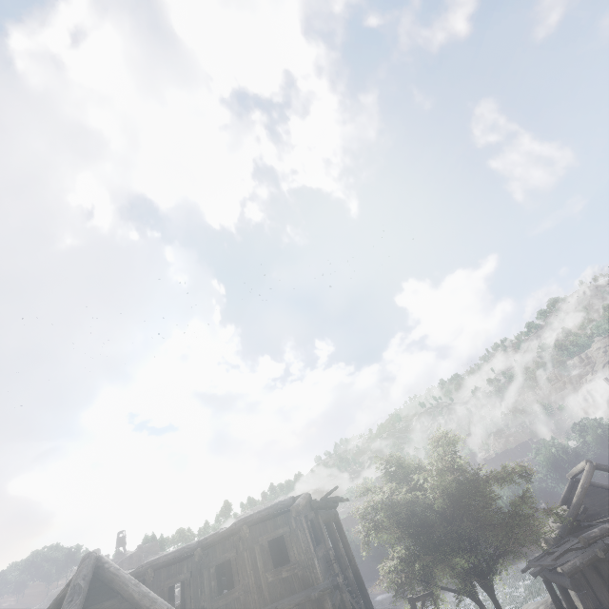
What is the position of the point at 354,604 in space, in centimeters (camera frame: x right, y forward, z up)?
(213, 1299, -1281)

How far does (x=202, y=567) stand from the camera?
12.3 m

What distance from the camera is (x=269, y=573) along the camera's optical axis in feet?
37.7

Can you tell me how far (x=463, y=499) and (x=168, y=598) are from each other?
1815cm

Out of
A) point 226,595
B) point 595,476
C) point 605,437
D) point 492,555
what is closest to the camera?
point 226,595

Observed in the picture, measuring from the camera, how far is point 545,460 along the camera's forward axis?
167 ft

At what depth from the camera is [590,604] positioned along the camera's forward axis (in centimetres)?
1368

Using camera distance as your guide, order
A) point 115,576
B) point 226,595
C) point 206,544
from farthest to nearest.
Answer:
point 206,544, point 226,595, point 115,576

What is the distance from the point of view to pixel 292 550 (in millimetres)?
11695

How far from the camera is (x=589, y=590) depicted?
1739cm

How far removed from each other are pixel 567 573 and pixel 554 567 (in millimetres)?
2257

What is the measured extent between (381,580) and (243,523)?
664 inches

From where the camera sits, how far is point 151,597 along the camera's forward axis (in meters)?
8.09

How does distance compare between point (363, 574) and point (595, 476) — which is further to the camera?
point (363, 574)

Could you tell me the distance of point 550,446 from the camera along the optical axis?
53.4 m

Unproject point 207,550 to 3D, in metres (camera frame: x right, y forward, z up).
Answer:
(-3.99, 12.58, -10.16)

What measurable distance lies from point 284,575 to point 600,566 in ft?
54.3

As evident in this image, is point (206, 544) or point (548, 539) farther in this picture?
point (548, 539)

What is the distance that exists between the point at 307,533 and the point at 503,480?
51.4 ft

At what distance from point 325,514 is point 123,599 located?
30.0 ft

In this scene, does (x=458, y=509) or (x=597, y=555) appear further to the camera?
(x=458, y=509)

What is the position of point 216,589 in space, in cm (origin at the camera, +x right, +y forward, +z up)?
(-339, 1173, -1098)

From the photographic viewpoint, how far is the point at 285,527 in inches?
477
